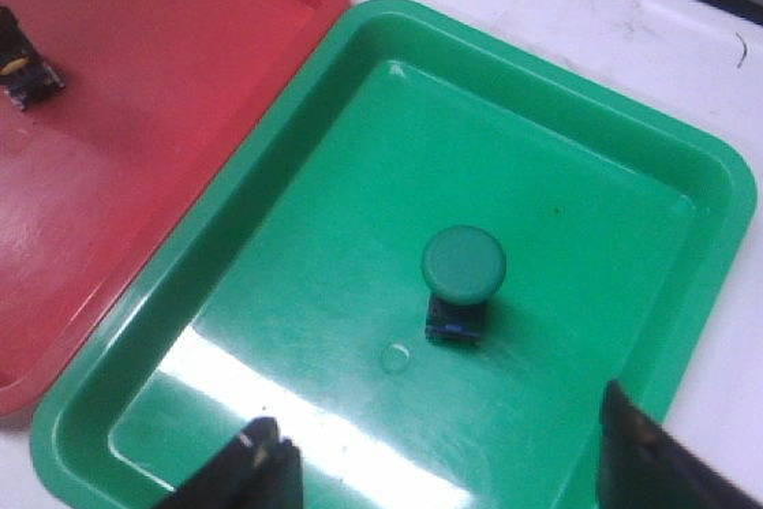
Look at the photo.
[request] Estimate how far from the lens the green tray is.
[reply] 36.3 centimeters
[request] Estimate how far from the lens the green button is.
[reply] 29.5 centimeters
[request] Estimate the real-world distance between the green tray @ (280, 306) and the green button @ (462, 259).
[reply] 11.9 centimeters
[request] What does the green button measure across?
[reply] 3.7 centimeters
